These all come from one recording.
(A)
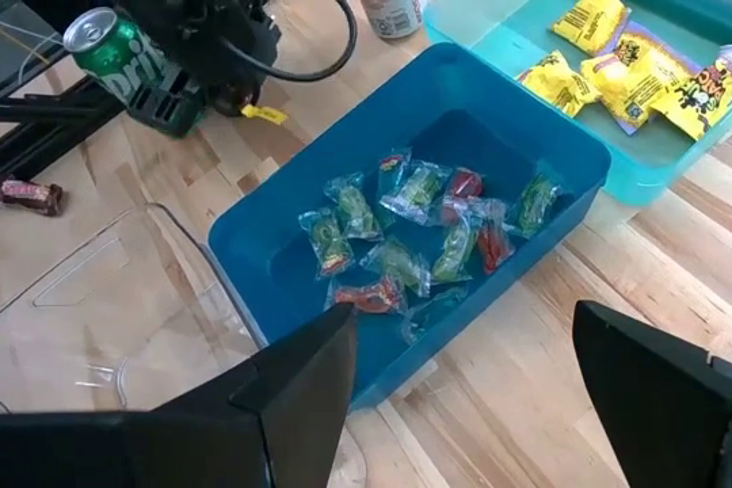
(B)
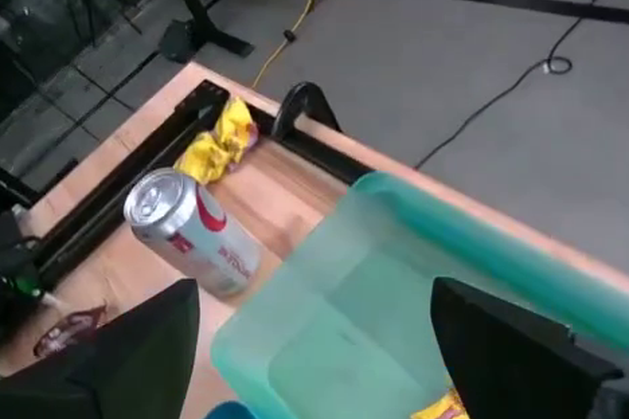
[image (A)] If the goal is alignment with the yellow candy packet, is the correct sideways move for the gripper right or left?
right
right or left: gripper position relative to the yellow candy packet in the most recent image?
right
